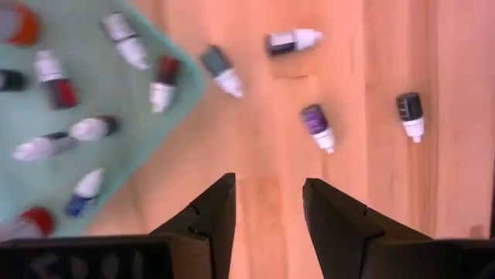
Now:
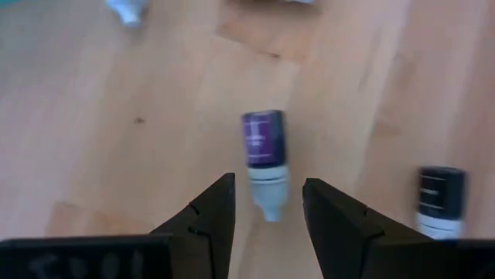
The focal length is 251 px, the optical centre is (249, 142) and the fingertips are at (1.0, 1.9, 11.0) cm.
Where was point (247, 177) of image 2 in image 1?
[312, 138]
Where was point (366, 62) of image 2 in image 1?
[350, 56]
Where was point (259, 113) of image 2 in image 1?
[308, 109]
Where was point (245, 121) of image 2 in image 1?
[304, 116]
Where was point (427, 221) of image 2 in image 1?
[406, 123]
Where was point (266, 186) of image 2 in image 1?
[323, 139]
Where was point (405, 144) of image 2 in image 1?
[385, 89]
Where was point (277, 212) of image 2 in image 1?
[332, 148]
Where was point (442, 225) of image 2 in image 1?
[414, 123]
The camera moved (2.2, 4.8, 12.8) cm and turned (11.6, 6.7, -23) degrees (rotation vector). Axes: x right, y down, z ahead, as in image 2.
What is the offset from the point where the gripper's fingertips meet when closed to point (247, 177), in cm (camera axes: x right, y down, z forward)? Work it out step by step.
Same point in image 1: (312, 138)
Lens distortion: small
Without the rotation = (312, 138) rotated by (-11.6, -6.7, 23) degrees = (270, 207)
Parallax in y = 207 - 177 = 30 px
Pixels from centre = 207 - 142 = 65 px
Depth = (focal length * move down - pixels from centre * move ahead) / parallax = (251 * 4.8 - 65 * 12.8) / 30 = (1204.8 - 832) / 30 = 372.8 / 30 = 12.4 cm
Right of the camera = (x - centre x) * depth / focal length = (247 - 249) * 12.4 / 251 = -0.1 cm
Down from the camera = (y - centre y) * depth / focal length = (177 - 142) * 12.4 / 251 = 1.7 cm
From the fingertips = (right, down, depth) - fingertips = (-0.1, 1.7, 12.4) - (1.0, 1.9, 11.0) = (-1.1, -0.2, 1.4) cm
Is that point where the fingertips would close? maybe
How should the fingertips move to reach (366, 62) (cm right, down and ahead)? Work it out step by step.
Same point in image 1: (350, 56)
Lens distortion: small
Without the rotation = (350, 56) rotated by (-11.6, -6.7, 23) degrees = (329, 148)
Parallax in y = 148 - 62 = 86 px
Pixels from centre = 148 - 142 = 6 px
Depth = (focal length * move down - pixels from centre * move ahead) / parallax = (251 * 4.8 - 6 * 12.8) / 86 = (1204.8 - 76.8) / 86 = 1128 / 86 = 13.1 cm
Right of the camera = (x - centre x) * depth / focal length = (366 - 249) * 13.1 / 251 = 6.1 cm
Down from the camera = (y - centre y) * depth / focal length = (62 - 142) * 13.1 / 251 = -4.2 cm
From the fingertips = (right, down, depth) - fingertips = (6.1, -4.2, 13.1) - (1.0, 1.9, 11.0) = (5.1, -6.1, 2.1) cm
Is that point where the fingertips would close? no
